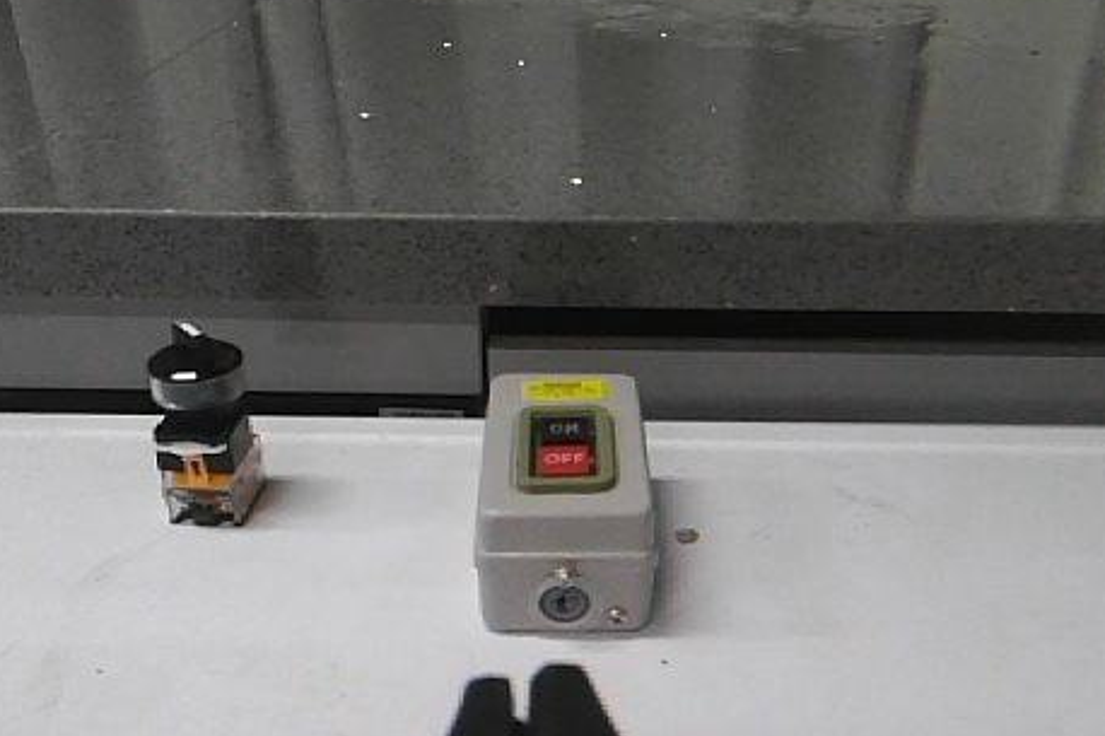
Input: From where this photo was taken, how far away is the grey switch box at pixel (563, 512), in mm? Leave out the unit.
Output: 370
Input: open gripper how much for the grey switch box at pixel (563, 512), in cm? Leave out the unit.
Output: 5.5
